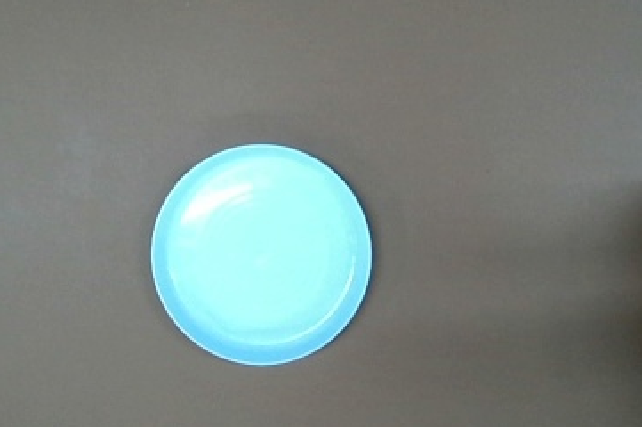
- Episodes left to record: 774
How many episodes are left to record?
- There are 774 episodes left to record.
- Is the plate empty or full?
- The plate is empty.
- To pick up the empty light blue plate located at (x=260, y=253), how wide is it across? A rough figure will do. Use a full sentence.
- The estimated width of the empty light blue plate located at (x=260, y=253) is 0.19 m.
- Where along the depth axis is the empty light blue plate located at (x=260, y=253), counting from the camera? A rough figure will do. Use a full sentence.
- The camera is separated from the empty light blue plate located at (x=260, y=253) by 0.59 m.
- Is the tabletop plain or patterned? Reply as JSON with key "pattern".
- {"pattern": "plain"}
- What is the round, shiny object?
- A light blue plate
